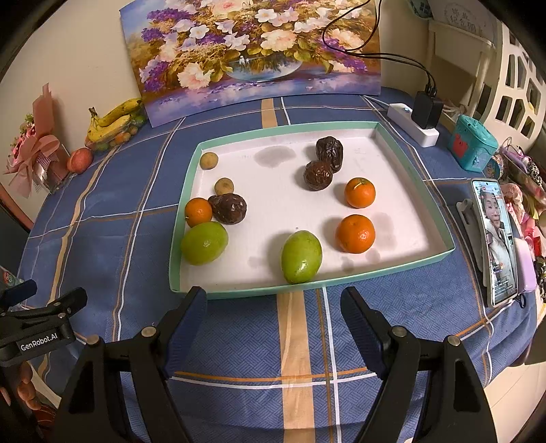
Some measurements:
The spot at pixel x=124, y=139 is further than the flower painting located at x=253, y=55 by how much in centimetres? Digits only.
8.4
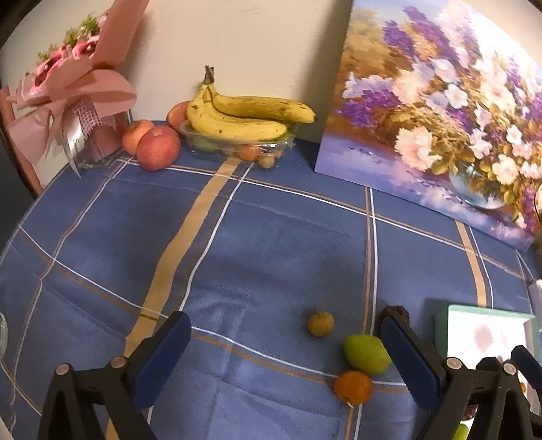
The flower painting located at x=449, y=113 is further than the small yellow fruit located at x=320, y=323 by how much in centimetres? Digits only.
4.9
